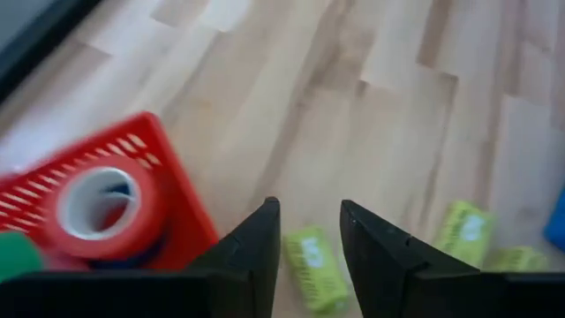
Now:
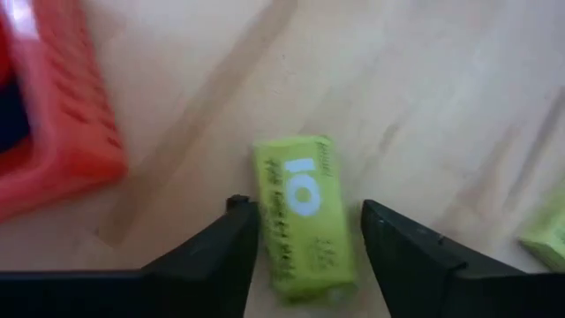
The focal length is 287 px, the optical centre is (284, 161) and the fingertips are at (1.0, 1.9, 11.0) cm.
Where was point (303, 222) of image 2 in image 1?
[316, 270]
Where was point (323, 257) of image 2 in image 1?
[329, 286]
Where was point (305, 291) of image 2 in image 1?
[324, 306]
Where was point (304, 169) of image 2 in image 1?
[312, 243]
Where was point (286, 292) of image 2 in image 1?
[315, 309]
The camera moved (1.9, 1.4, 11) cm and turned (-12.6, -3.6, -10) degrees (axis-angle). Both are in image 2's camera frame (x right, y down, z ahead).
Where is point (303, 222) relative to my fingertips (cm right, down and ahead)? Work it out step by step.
Match in image 1: (316, 270)
Lens distortion: small
Without the rotation = (316, 270) rotated by (12.6, 3.6, 10) degrees = (319, 208)
Parallax in x = 319 - 303 = 16 px
Pixels from centre = 319 - 284 = 35 px
Depth = (focal length * move right - pixels from centre * move ahead) / parallax = (287 * 1.9 - 35 * 11) / 16 = (545.3 - 385) / 16 = 160.3 / 16 = 10.0 cm
Right of the camera = (x - centre x) * depth / focal length = (303 - 284) * 10.0 / 287 = 0.7 cm
Down from the camera = (y - centre y) * depth / focal length = (222 - 161) * 10.0 / 287 = 2.1 cm
Offset = (right, down, depth) - fingertips = (0.7, 2.1, 10.0) - (1.0, 1.9, 11.0) = (-0.3, 0.2, -1.0) cm
Would the fingertips close on that exact spot? yes
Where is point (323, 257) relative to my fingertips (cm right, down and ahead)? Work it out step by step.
Match in image 1: (329, 286)
Lens distortion: small
Without the rotation = (329, 286) rotated by (12.6, 3.6, 10) degrees = (328, 224)
Parallax in y = 224 - 257 = -33 px
Pixels from centre = 224 - 161 = 63 px
Depth = (focal length * move down - pixels from centre * move ahead) / parallax = (287 * 1.4 - 63 * 11) / (-33) = (401.8 - 693) / (-33) = -291.2 / (-33) = 8.8 cm
Right of the camera = (x - centre x) * depth / focal length = (323 - 284) * 8.8 / 287 = 1.2 cm
Down from the camera = (y - centre y) * depth / focal length = (257 - 161) * 8.8 / 287 = 2.9 cm
Offset = (right, down, depth) - fingertips = (1.2, 2.9, 8.8) - (1.0, 1.9, 11.0) = (0.2, 1.0, -2.2) cm
Would the fingertips close on that exact spot? yes
